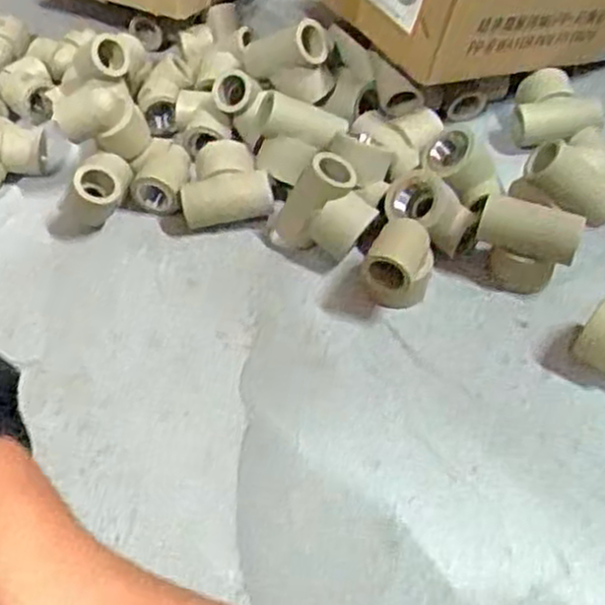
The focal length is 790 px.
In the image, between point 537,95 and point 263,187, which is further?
point 537,95

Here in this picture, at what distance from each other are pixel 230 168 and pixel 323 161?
0.259 ft

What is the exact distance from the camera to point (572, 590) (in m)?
0.41

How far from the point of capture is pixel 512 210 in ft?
1.70

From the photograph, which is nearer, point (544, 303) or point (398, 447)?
point (398, 447)

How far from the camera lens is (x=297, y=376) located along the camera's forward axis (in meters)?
0.50

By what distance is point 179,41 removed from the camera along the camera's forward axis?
705 millimetres

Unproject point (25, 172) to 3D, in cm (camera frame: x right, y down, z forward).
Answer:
(-22.2, -10.4, 62.6)

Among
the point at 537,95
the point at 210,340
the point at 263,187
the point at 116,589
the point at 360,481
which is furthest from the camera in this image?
the point at 537,95

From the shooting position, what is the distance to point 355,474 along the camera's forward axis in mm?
458

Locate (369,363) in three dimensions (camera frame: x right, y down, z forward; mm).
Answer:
(43, 39, 506)

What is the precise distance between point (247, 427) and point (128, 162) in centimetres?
23.6

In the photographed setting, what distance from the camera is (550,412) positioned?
483 millimetres

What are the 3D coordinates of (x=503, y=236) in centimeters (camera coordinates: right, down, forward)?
(13.3, -4.4, 52.4)

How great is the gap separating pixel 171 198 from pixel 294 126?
0.11 m

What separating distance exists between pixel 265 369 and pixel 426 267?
0.13 m

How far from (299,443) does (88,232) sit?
0.24m

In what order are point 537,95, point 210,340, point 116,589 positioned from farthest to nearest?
point 537,95, point 210,340, point 116,589

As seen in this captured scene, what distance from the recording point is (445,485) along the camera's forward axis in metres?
0.45

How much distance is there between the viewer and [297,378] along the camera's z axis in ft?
1.64

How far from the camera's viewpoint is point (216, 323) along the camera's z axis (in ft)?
1.73

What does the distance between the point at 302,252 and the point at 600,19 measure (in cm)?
31.3
